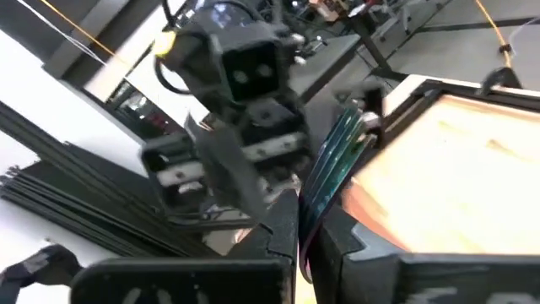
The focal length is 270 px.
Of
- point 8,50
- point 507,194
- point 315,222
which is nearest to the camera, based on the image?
point 315,222

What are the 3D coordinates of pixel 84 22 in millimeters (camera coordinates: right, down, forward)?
(-2097, -1427, 2981)

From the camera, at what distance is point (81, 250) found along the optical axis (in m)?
2.618

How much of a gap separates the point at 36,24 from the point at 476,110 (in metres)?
4.016

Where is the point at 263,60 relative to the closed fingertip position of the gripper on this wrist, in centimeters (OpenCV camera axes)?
(-1.9, -8.2, 8.1)

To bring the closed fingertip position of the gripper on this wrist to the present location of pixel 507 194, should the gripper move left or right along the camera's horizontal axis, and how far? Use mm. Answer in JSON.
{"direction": "right", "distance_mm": 353}

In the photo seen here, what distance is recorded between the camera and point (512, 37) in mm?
1936

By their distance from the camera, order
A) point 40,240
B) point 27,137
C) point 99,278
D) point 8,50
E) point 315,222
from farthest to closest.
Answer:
point 8,50 → point 40,240 → point 27,137 → point 315,222 → point 99,278

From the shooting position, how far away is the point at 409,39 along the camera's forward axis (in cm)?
304.0

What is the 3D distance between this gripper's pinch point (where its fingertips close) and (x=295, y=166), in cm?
10.7

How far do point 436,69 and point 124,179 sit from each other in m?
3.274

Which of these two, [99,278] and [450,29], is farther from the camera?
[450,29]

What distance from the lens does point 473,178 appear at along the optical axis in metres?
0.480

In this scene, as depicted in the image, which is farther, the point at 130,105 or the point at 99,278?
the point at 130,105

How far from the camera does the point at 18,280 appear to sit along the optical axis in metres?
0.500

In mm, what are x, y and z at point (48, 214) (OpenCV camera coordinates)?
(-2024, 558, 2416)

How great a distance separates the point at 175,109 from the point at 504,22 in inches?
121.29

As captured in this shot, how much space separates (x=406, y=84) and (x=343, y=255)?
34.56 inches

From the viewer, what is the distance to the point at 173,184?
0.206m

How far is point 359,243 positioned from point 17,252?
3148 mm

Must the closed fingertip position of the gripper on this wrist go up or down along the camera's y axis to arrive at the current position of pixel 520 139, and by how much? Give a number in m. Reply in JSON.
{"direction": "up", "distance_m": 0.040}

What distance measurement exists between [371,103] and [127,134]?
3.670m

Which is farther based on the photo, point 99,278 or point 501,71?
point 501,71

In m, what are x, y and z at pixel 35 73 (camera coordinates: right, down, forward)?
(-2.605, -0.860, 2.947)

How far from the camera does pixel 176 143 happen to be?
197 millimetres

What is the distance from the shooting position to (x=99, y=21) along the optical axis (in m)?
3.007

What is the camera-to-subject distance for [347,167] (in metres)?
0.081
